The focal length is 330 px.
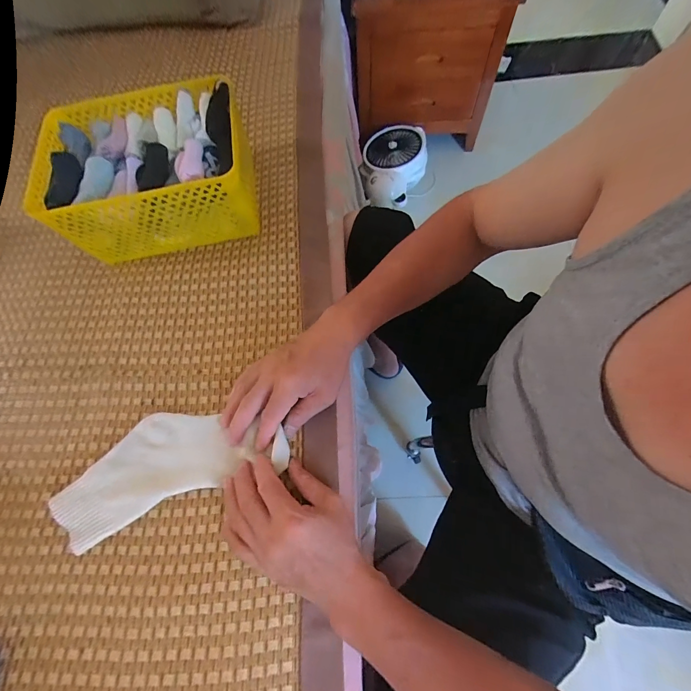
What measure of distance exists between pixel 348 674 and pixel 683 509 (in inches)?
13.13

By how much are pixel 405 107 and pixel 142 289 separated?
110.5cm

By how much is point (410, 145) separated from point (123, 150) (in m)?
0.848

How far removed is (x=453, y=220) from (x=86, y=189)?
0.481 m

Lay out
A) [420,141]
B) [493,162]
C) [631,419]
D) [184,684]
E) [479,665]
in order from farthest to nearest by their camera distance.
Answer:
[493,162], [420,141], [184,684], [479,665], [631,419]

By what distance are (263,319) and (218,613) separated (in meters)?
0.335

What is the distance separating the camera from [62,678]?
323 millimetres

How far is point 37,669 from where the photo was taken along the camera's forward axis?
326mm

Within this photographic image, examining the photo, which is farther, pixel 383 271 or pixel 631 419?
pixel 383 271

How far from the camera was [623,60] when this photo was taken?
1.319m

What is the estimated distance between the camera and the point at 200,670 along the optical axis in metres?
0.321

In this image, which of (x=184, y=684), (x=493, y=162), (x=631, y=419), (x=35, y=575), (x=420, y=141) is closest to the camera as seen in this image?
(x=631, y=419)

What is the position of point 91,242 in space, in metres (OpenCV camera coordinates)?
(-0.365, -0.148, 0.470)

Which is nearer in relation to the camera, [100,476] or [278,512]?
[278,512]

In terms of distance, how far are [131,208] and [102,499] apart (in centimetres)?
35.1

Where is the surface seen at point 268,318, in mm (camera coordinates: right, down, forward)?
(-108, -38, 460)

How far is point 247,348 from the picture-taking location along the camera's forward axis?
1.455ft

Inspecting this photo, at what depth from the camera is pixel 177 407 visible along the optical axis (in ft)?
1.382

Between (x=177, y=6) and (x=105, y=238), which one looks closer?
(x=105, y=238)

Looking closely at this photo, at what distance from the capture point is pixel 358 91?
1.100 meters

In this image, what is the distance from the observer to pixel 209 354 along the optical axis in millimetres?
442

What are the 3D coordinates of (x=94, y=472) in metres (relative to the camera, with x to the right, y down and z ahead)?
(-0.290, 0.147, 0.378)

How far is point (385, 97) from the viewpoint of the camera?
1.093 m
